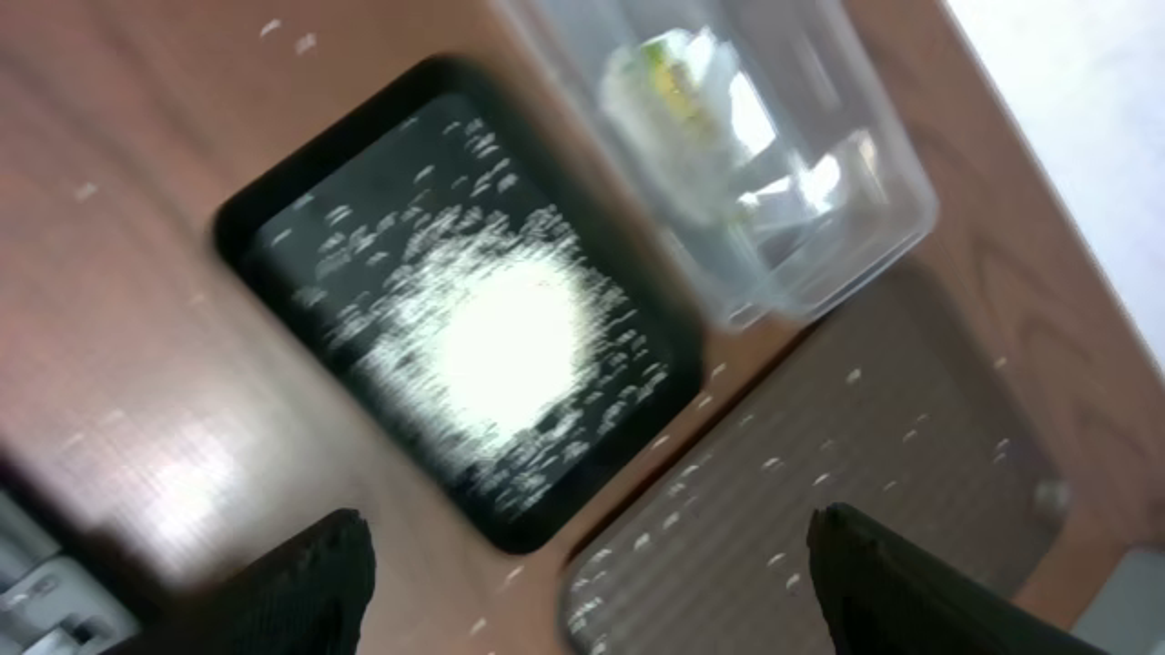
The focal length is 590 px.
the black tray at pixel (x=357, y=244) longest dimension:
293 mm
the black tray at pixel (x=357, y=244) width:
199 mm
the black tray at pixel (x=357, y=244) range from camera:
371 mm
